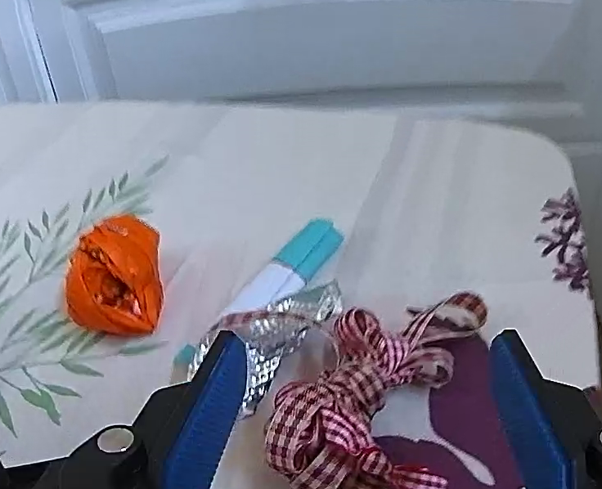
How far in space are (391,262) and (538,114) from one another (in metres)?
0.500

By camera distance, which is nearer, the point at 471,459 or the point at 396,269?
the point at 471,459

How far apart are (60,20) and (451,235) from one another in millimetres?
562

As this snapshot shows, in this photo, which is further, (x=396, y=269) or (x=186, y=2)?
(x=186, y=2)

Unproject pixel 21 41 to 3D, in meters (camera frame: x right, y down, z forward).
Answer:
(-0.372, -0.252, 0.545)

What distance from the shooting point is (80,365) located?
19.4 cm

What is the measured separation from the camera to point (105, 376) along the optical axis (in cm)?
18.9

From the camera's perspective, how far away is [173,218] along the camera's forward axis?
0.263 m

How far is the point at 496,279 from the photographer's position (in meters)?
0.202

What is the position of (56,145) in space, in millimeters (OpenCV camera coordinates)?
(-190, -72, 350)

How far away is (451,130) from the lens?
29.8 centimetres

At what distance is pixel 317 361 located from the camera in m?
0.184

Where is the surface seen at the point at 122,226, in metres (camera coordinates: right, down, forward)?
(-0.076, -0.007, 0.204)

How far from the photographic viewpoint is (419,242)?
226mm

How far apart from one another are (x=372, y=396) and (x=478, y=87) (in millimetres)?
531

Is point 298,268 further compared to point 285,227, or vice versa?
point 285,227

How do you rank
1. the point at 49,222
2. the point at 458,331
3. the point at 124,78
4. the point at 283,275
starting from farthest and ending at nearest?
1. the point at 124,78
2. the point at 49,222
3. the point at 283,275
4. the point at 458,331

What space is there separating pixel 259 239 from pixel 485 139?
0.151 metres

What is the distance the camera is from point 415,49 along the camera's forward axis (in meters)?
0.547

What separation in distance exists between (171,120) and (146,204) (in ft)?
0.336

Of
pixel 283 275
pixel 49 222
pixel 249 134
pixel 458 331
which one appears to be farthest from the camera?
pixel 249 134

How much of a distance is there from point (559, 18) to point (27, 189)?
1.907 feet

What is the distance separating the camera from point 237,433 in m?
0.165
